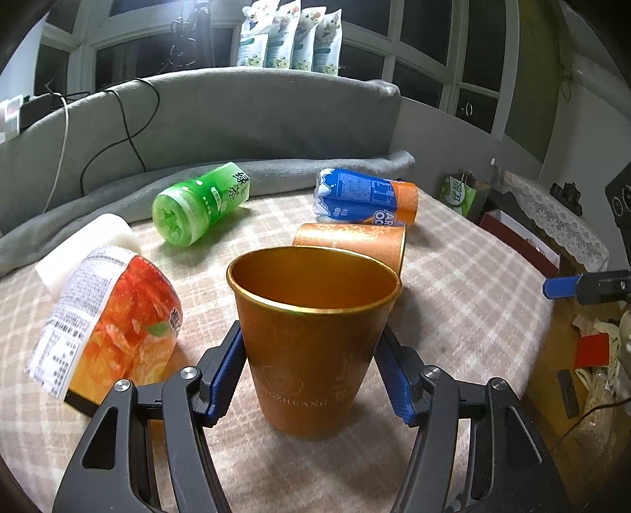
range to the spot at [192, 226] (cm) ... 21.5
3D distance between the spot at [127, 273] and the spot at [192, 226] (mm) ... 123
